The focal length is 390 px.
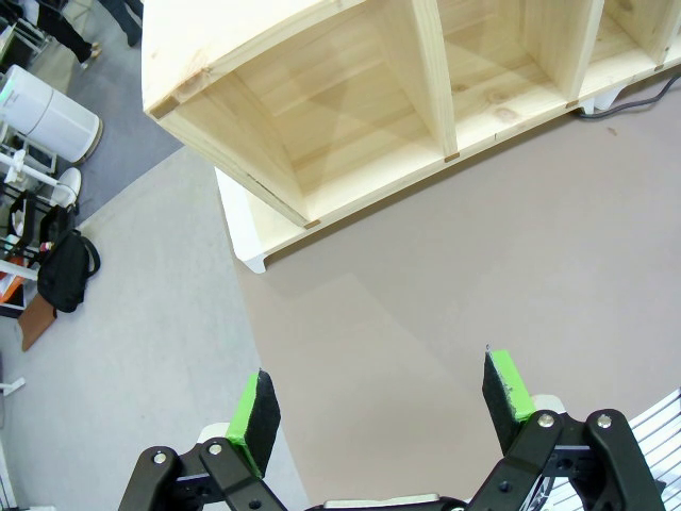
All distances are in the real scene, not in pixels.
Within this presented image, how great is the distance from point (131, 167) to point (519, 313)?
2.11 meters

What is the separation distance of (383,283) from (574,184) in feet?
0.96

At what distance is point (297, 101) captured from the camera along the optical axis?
0.51 m

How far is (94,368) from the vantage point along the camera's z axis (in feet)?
5.56

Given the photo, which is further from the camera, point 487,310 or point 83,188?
point 83,188

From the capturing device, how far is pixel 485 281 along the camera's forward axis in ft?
1.50

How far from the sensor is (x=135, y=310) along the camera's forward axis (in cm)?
167.2

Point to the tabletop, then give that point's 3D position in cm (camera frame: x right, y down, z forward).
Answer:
(480,276), at (17.4, 1.9, 45.9)

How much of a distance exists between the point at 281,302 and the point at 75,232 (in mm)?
1911

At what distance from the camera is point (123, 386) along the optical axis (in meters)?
1.60

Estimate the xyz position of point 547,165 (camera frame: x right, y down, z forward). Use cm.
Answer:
(28.0, -12.9, 45.9)

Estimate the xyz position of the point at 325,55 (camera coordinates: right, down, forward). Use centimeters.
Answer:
(-2.0, -26.5, 45.1)

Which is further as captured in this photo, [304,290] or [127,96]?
[127,96]

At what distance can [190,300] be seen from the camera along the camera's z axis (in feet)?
5.17

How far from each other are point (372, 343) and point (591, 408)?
0.29 meters

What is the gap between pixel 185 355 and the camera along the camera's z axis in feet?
5.02

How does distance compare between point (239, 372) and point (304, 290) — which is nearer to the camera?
point (304, 290)

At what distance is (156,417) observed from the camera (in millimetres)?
1510
